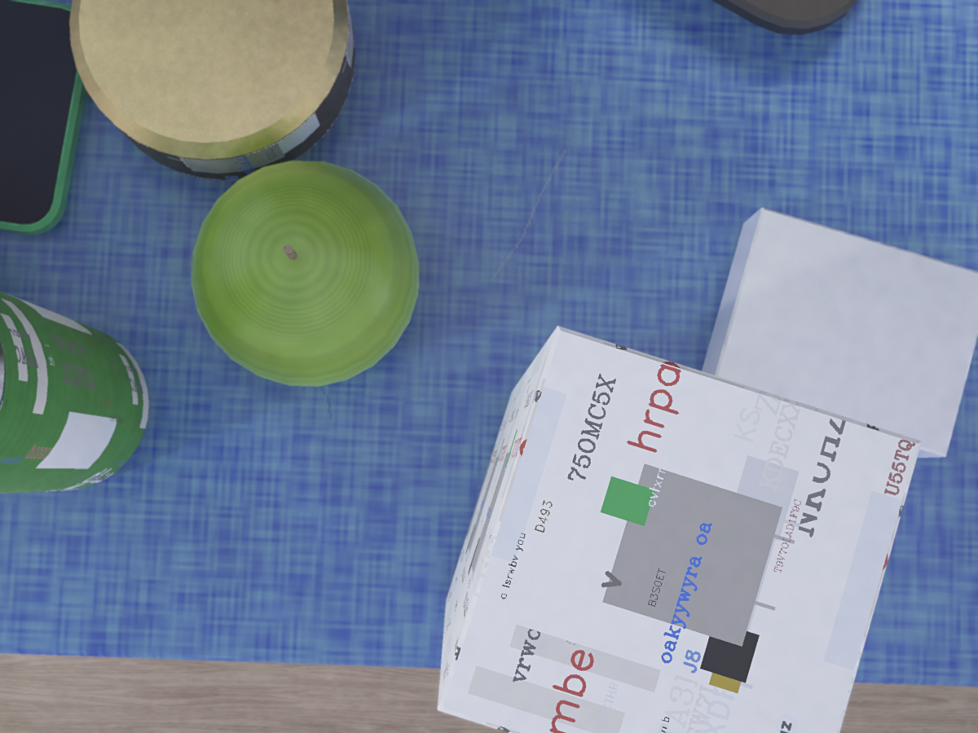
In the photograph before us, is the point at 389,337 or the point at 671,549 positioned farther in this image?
the point at 389,337

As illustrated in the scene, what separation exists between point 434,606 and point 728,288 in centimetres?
14.0

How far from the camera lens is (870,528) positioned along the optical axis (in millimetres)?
215

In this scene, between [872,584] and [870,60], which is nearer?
[872,584]

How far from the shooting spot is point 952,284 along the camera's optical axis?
0.379 meters

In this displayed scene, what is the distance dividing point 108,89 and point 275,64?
0.165 ft

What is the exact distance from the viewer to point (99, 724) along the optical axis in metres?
1.272

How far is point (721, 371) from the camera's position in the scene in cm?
37.5

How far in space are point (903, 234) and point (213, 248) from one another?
22.4 centimetres

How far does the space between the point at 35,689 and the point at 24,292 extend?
3.283ft

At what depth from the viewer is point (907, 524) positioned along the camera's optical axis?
1.307 ft

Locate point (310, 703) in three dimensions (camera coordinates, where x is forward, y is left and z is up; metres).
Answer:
(1.280, 0.187, -0.353)

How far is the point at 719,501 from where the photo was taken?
0.703 ft

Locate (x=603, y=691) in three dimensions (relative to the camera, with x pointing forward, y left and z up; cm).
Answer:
(21.1, -2.0, -5.6)

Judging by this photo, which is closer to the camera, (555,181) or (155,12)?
(155,12)

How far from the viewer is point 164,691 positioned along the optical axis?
127.7 cm

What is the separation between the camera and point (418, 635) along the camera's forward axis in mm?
391
